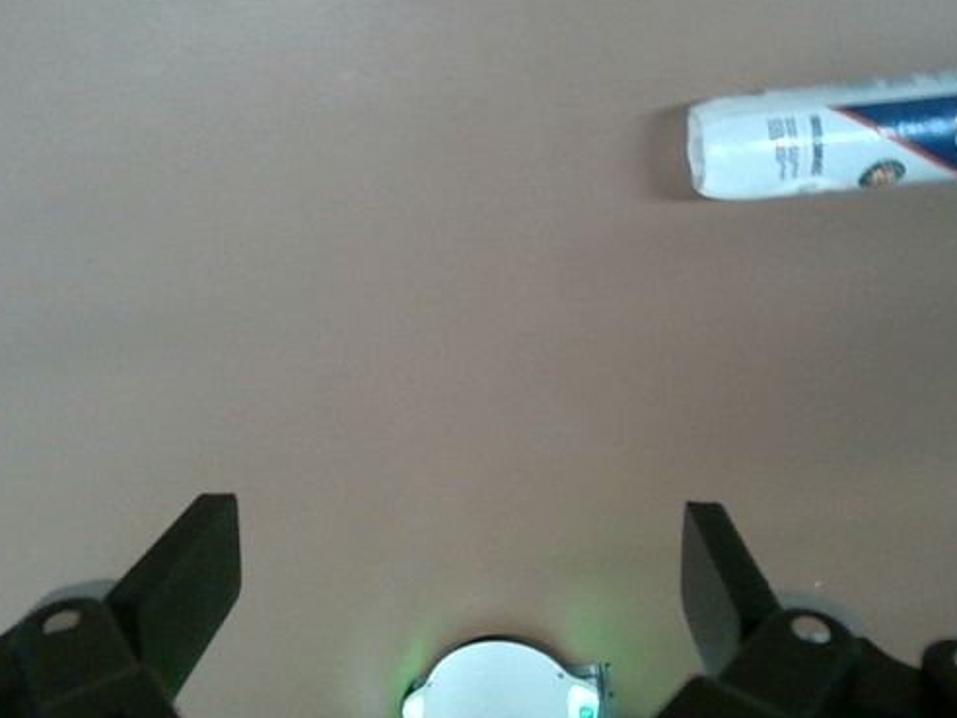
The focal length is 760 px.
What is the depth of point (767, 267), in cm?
59.1
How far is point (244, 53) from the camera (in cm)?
56.1
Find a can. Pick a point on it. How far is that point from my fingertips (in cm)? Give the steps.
Where the fingertips would meet: pixel (462, 544), depth ≈ 16.4 cm
Can: pixel (946, 125), depth ≈ 48.2 cm
Forward = object depth - fingertip depth = 48.2 - 16.4 = 31.8 cm
Right of the fingertips ≈ 29.1 cm
Down from the fingertips ≈ -14.8 cm
Total distance = √(forward² + right² + down²) = √(31.8² + 29.1² + (-14.8)²) = 45.6 cm
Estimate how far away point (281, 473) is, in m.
0.667
